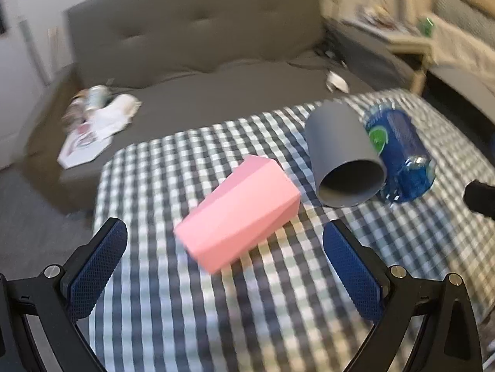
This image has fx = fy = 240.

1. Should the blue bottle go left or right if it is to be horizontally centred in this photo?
Left
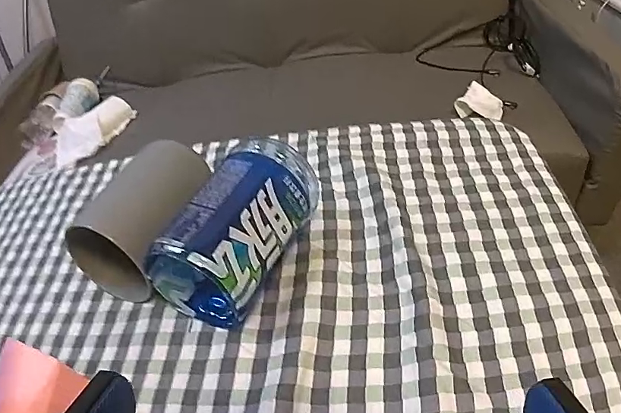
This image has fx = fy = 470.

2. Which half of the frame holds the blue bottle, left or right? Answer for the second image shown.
Left
